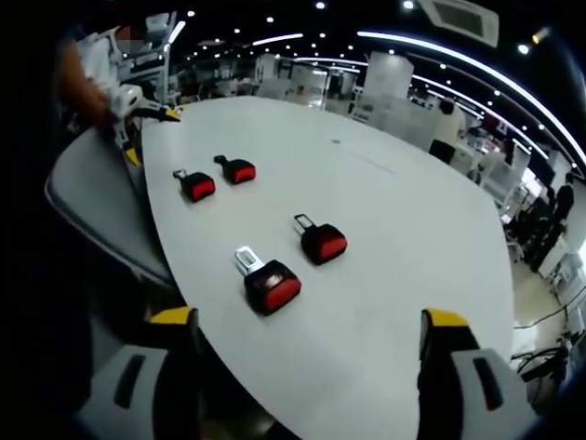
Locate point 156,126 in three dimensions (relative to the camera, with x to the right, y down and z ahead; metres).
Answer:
(-0.717, -0.490, 0.762)

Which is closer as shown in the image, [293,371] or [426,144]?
[293,371]

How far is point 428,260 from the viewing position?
0.892 ft

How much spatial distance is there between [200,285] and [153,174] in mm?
354

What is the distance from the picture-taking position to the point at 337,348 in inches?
6.59

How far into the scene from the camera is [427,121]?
864mm

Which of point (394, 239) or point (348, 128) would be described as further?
point (348, 128)

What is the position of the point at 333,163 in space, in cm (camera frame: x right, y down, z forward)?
(10.8, -15.3, 50.6)

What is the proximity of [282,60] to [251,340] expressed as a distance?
19.155 ft

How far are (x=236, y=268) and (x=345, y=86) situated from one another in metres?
5.204

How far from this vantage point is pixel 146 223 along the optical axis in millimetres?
281

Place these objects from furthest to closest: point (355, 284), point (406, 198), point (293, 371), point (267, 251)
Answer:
point (406, 198), point (267, 251), point (355, 284), point (293, 371)

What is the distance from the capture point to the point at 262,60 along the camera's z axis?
3.834 metres

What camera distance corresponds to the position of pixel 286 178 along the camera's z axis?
412 mm

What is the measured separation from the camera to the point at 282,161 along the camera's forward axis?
1.564 ft

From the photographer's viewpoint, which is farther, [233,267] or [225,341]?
[233,267]

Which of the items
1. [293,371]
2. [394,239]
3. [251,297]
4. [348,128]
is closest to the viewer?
[293,371]

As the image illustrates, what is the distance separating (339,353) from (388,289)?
111 mm

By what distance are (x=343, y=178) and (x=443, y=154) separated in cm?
203.7

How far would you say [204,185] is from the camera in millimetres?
317

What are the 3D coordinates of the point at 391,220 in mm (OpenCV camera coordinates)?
(186, 1, 341)

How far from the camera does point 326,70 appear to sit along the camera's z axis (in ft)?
12.981

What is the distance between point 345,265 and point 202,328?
19.4cm
